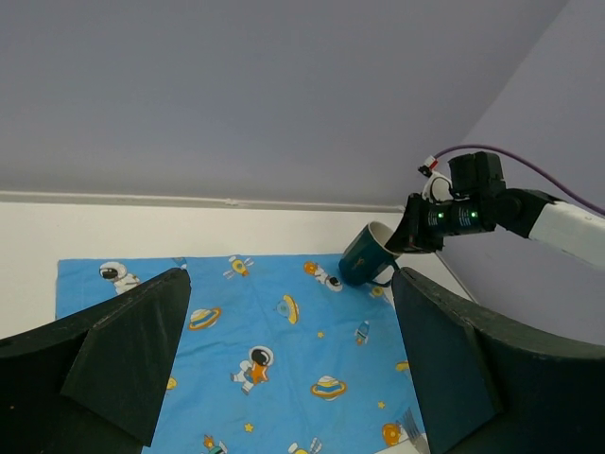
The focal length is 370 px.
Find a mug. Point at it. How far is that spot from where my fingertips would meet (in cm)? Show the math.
Where the fingertips would meet: pixel (290, 272), depth: about 14.9 cm
Mug: pixel (366, 257), depth: about 65.8 cm
Forward = object depth - fingertip depth = 65.8 - 14.9 = 50.9 cm
Right of the fingertips: about 11.4 cm
Down from the fingertips: about 2.9 cm
Total distance = sqrt(forward^2 + right^2 + down^2) = sqrt(50.9^2 + 11.4^2 + 2.9^2) = 52.2 cm
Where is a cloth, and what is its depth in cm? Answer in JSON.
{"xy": [290, 363], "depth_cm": 53.7}
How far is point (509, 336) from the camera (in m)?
0.08
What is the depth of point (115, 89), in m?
0.53
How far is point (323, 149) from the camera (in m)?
0.77
